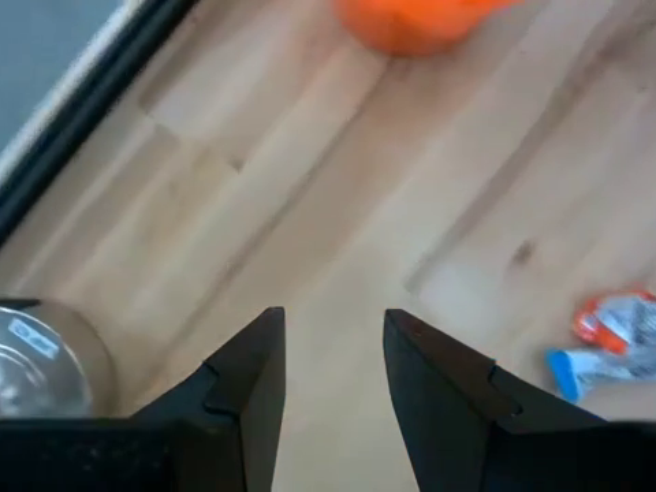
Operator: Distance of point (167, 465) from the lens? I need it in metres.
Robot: About 0.035 m
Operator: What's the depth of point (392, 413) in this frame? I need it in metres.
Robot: About 0.298 m
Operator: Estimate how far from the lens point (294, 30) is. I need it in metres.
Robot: About 0.298 m
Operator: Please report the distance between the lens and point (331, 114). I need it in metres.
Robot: About 0.298 m
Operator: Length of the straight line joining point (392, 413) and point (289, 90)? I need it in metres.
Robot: About 0.227 m
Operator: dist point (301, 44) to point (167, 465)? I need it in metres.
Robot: About 0.305 m
